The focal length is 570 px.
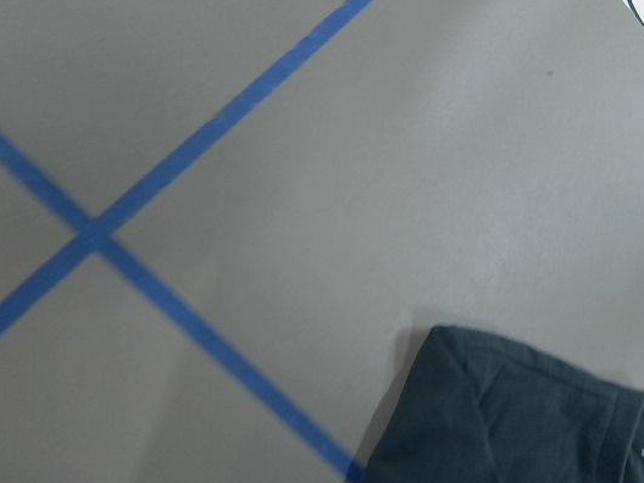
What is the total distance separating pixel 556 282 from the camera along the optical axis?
340 mm

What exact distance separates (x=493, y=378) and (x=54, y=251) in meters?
0.225

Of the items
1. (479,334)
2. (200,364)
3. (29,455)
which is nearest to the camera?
(29,455)

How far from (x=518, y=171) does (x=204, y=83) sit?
19.6 centimetres

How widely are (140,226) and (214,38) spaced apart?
105mm

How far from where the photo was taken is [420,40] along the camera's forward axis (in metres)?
0.344

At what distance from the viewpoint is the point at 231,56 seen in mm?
293

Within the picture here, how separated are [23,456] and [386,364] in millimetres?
164

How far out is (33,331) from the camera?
0.760ft

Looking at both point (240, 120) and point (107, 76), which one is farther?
point (240, 120)

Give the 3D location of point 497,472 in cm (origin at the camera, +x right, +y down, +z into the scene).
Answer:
(9.1, 12.1, 29.0)

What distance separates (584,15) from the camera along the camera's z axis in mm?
411

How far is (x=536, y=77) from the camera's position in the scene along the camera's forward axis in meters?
0.377

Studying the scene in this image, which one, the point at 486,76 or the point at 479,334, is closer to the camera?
the point at 479,334

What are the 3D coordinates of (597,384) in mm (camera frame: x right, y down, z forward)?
(165, 86, 333)

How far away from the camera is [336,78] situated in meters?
0.315

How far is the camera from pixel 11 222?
0.238 meters

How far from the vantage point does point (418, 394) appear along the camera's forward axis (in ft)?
0.935

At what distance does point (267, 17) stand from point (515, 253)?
19.3 cm

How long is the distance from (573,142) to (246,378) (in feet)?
0.880

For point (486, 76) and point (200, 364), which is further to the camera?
point (486, 76)

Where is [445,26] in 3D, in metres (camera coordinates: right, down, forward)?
(0.077, -0.134, 0.355)

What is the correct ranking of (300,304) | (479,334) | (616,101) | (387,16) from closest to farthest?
(300,304) < (479,334) < (387,16) < (616,101)
